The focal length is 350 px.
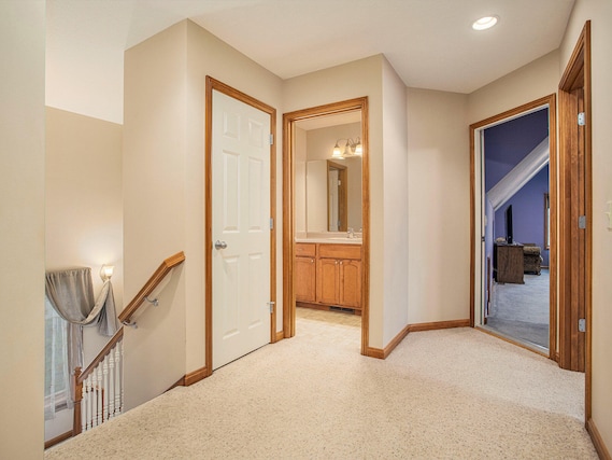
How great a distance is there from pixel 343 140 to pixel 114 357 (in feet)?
12.0

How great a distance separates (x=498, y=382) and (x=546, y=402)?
11.7 inches

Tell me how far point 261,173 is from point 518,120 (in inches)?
128

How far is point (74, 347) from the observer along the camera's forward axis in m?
4.18

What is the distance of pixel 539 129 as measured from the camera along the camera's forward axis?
418 cm

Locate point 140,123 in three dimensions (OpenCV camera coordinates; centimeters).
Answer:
(-118, -76, 245)

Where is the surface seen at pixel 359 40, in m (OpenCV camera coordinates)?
(0.39, -1.38, 2.58)

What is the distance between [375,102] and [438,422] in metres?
2.22

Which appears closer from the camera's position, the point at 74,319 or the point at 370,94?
the point at 370,94

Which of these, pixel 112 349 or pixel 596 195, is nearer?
pixel 596 195

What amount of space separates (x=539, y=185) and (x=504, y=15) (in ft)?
27.4

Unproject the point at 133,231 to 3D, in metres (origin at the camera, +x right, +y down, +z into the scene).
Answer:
(-1.24, 0.01, 2.49)

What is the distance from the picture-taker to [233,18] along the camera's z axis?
227cm

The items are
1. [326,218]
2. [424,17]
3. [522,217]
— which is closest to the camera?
[424,17]

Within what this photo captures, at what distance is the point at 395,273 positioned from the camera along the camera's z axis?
3.09m

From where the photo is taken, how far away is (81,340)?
4.25 m

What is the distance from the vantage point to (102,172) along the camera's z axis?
442 centimetres

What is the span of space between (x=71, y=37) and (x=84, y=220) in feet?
8.06

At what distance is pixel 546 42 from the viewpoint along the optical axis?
266 centimetres

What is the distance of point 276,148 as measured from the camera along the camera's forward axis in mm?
3136

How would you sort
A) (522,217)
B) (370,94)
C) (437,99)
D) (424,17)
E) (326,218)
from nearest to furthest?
(424,17) → (370,94) → (437,99) → (326,218) → (522,217)

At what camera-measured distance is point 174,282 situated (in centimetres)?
229

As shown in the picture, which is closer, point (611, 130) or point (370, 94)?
point (611, 130)
